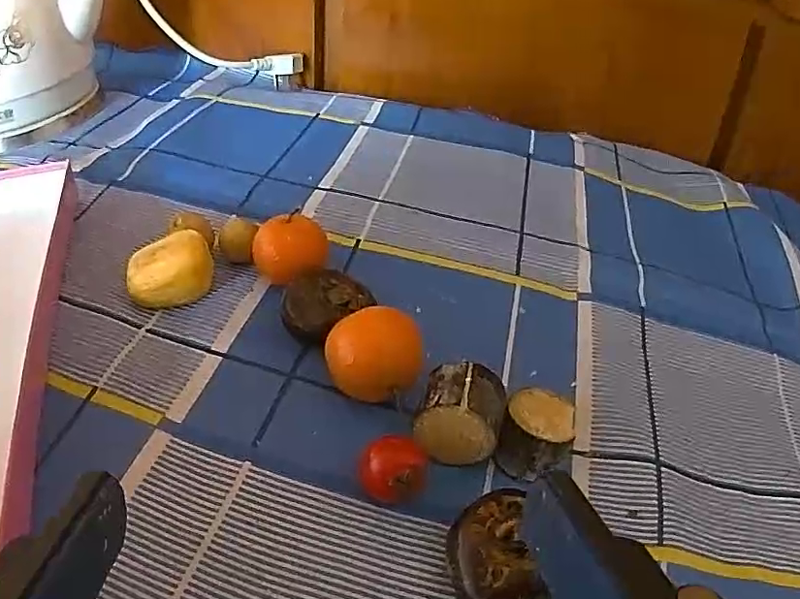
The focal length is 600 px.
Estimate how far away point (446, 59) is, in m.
0.492
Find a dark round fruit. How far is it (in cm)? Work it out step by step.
Position in the image: (323, 302)
Edges: (286, 329), (352, 278)
Span in pixels = √((352 - 286)² + (329 - 278)²) = 83 px
Real span ≈ 4.0 cm
Depth = focal length × real span / span in pixels = 600 × 4.0 / 83 = 28.9 cm
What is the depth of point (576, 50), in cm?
44.7
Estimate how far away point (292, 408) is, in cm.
25.4
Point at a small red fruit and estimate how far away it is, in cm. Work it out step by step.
Position in the image: (393, 469)
Edges: (384, 503), (399, 435)
Span in pixels = √((399 - 384)² + (503 - 435)²) = 70 px
Real span ≈ 2.6 cm
Depth = focal length × real span / span in pixels = 600 × 2.6 / 70 = 22.3 cm
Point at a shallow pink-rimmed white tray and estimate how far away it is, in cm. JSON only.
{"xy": [47, 293], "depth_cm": 27.0}
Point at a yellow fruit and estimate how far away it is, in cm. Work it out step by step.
Position in the image: (170, 268)
Edges: (126, 285), (214, 256)
Span in pixels = √((214 - 126)² + (285 - 256)²) = 93 px
Real span ≈ 4.7 cm
Depth = focal length × real span / span in pixels = 600 × 4.7 / 93 = 30.3 cm
